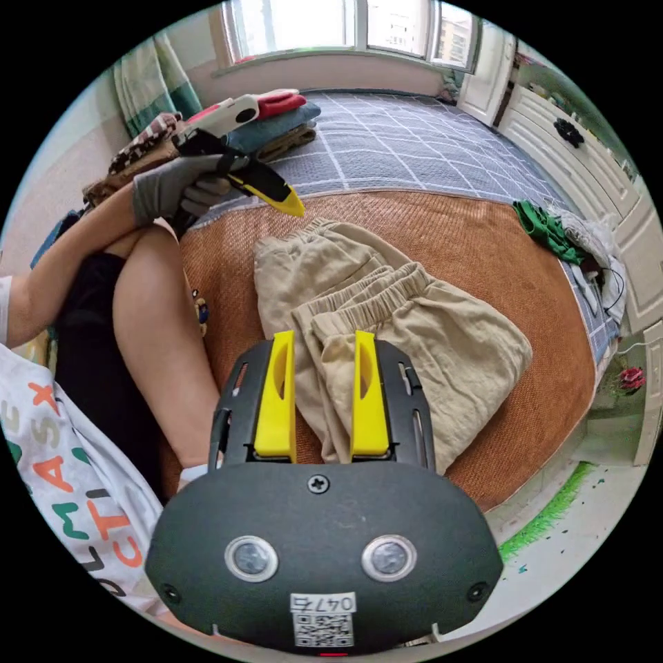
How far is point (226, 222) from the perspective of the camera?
291 mm

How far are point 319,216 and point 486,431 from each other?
0.44m

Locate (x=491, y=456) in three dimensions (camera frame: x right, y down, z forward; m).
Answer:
(0.239, 0.179, 0.204)

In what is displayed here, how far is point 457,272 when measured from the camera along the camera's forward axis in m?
0.28

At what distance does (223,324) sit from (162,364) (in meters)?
0.10

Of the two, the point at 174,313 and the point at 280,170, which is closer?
the point at 174,313

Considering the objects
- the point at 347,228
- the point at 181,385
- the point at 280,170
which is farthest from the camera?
the point at 280,170

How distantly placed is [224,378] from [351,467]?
241mm

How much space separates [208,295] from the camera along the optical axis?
26.3cm

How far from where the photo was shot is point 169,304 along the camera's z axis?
182mm

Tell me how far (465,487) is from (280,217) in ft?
1.75

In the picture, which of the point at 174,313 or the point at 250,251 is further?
the point at 250,251

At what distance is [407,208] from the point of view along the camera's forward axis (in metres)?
0.32

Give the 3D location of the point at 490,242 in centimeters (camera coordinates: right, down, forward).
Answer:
(33.8, -20.7, 30.8)

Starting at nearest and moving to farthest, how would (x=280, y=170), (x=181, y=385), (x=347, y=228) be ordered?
(x=181, y=385) < (x=347, y=228) < (x=280, y=170)

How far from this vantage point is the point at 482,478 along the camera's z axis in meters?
0.19

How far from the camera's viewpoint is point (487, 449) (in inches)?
8.16

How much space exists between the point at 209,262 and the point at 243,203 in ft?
0.49

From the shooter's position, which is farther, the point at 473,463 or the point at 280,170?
the point at 280,170

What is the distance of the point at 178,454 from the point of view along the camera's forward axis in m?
0.16

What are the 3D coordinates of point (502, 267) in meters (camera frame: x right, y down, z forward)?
(0.344, -0.145, 0.292)

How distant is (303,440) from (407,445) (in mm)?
182

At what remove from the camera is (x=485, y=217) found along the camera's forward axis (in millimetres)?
327
